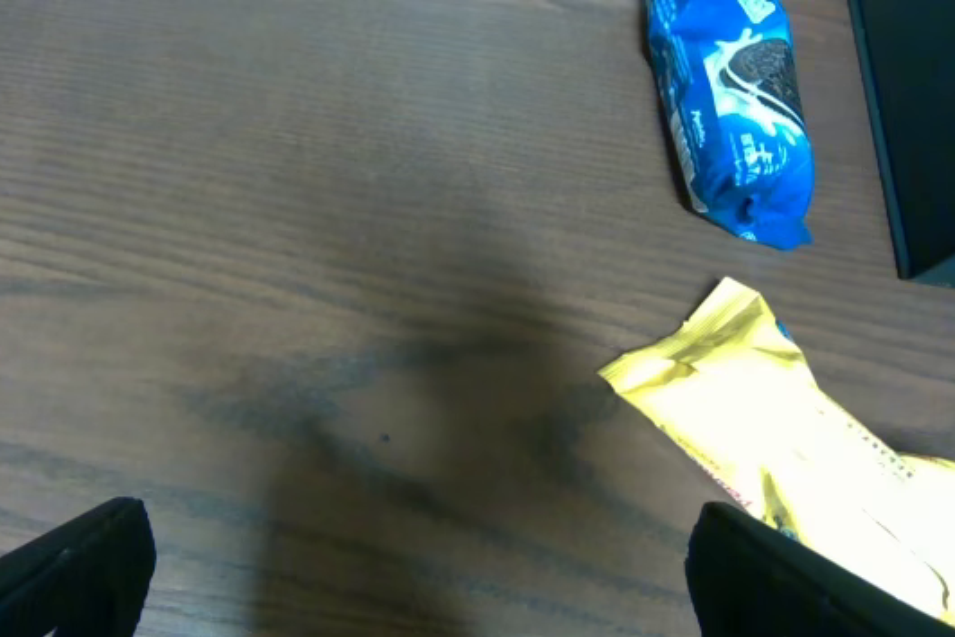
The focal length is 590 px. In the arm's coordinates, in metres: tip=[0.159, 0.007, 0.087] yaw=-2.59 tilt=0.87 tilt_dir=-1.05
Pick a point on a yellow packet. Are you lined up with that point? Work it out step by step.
Yellow packet: at (873, 504)
Where the gripper would land, going straight down: (399, 556)
Gap right in the image ≈ 0.137 m
Gap up in the image ≈ 0.012 m
Image right, in the arm's axes = (cos(yaw), sin(yaw)) = (cos(-2.59), sin(-2.59)) = (-0.852, -0.524)
Image up, in the arm's axes = (-sin(yaw), cos(yaw)) = (0.524, -0.852)
Move = gap right · image right + gap up · image up = 0.137 · (-0.852, -0.524) + 0.012 · (0.524, -0.852) = (-0.110, -0.082) m
New position = tip + move = (0.159, 0.007) + (-0.110, -0.082) = (0.049, -0.075) m
Length of the move = √((-0.110)² + (-0.082)²) = 0.137 m
Lined up (within 0.02 m)? 0.137 ≥ 0.02, so no
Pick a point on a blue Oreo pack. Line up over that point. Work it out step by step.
Blue Oreo pack: at (722, 38)
Where the gripper would land, going straight down: (399, 556)
Gap right in the image ≈ 0.128 m
Gap up in the image ≈ 0.194 m
Image right, in the arm's axes = (cos(yaw), sin(yaw)) = (cos(-2.59), sin(-2.59)) = (-0.852, -0.524)
Image up, in the arm's axes = (-sin(yaw), cos(yaw)) = (0.524, -0.852)
Move = gap right · image right + gap up · image up = 0.128 · (-0.852, -0.524) + 0.194 · (0.524, -0.852) = (-0.007, -0.232) m
New position = tip + move = (0.159, 0.007) + (-0.007, -0.232) = (0.152, -0.225) m
Length of the move = √((-0.007)² + (-0.232)²) = 0.232 m
Already lined up (within 0.02 m)? 0.232 ≥ 0.02, so no
